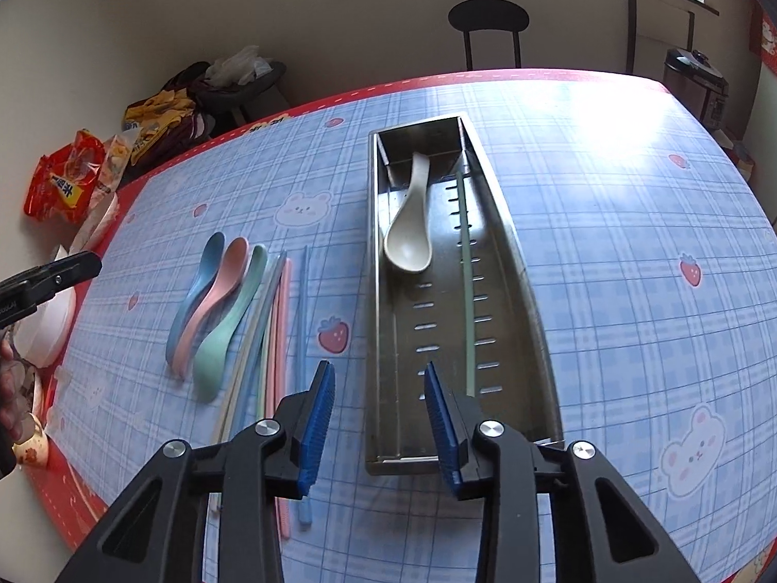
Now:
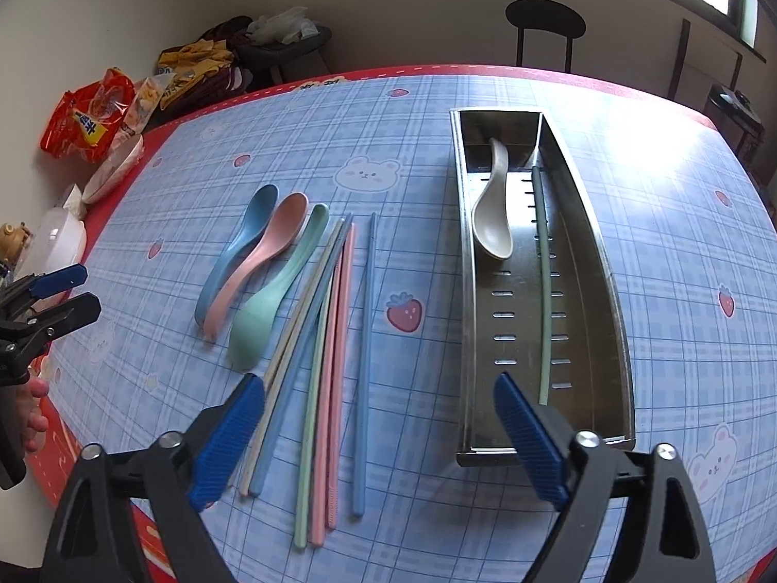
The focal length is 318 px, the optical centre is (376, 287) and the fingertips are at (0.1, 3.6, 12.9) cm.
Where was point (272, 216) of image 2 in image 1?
[222, 261]
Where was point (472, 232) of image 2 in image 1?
[380, 252]
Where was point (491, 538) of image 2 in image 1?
[433, 545]
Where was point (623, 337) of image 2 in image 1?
[541, 333]
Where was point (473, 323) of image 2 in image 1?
[376, 339]
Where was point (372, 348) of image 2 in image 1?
[306, 372]
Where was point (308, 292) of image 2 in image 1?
[252, 327]
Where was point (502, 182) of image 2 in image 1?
[421, 195]
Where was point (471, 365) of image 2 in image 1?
[373, 380]
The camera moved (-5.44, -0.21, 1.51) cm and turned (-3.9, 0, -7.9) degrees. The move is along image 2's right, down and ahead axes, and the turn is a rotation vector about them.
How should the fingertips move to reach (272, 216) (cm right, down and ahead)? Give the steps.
In image 1: (222, 261)
Lens distortion: too large to triangulate
Estimated depth ≈ 27.4 cm
Right of the camera ≈ -9.5 cm
Down from the camera ≈ -6.4 cm
Offset = (right, down, depth) - fingertips = (-9.5, -6.4, 27.4) - (0.1, 3.6, 12.9) = (-9.6, -10.0, 14.5) cm
Between the fingers? no
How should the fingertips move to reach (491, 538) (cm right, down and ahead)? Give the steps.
In image 1: (433, 545)
Lens distortion: too large to triangulate
Estimated depth ≈ 13.3 cm
Right of the camera ≈ 6.7 cm
Down from the camera ≈ 14.7 cm
Offset = (right, down, depth) - fingertips = (6.7, 14.7, 13.3) - (0.1, 3.6, 12.9) = (6.6, 11.1, 0.4) cm
Between the fingers? no
